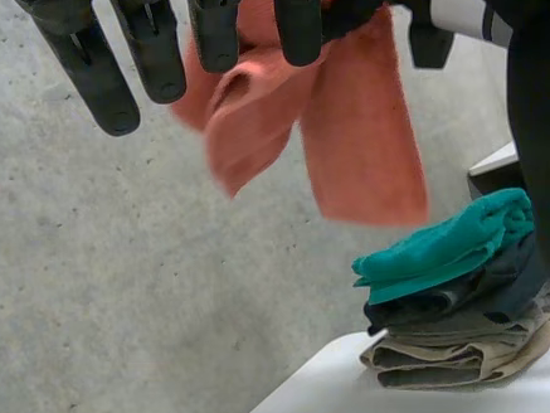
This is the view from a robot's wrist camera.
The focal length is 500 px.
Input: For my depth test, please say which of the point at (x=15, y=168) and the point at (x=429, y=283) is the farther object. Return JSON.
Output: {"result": "point at (x=15, y=168)"}
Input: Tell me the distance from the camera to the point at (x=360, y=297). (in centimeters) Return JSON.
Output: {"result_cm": 111.2}
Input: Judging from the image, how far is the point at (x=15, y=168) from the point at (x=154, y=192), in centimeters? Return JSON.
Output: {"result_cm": 20.2}
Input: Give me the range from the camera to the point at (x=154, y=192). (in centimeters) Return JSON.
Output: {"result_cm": 81.0}
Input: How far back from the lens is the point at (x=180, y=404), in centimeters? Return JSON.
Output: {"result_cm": 73.2}
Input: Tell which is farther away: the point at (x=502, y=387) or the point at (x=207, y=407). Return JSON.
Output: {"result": "point at (x=207, y=407)"}
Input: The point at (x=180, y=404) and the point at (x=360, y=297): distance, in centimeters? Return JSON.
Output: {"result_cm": 51.6}
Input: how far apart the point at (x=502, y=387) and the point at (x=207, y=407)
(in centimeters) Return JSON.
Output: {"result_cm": 44.3}
